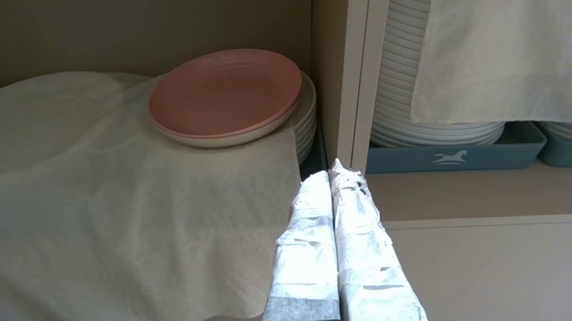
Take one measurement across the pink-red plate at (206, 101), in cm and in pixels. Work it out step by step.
Physical size ≈ 17.9 cm
Endpoints: (151, 113), (301, 83)
Apparent size = √((301 - 151)² + (113 - 83)²) = 153 px
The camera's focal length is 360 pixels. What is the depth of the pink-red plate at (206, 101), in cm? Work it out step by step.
Depth = focal length × physical size / apparent size = 360 × 17.9 / 153 = 42.1 cm
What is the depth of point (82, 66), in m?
0.594
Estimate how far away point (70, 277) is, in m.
0.428
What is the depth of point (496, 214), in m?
0.413
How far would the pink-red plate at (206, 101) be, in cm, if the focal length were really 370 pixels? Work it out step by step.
Depth = focal length × physical size / apparent size = 370 × 17.9 / 153 = 43.3 cm
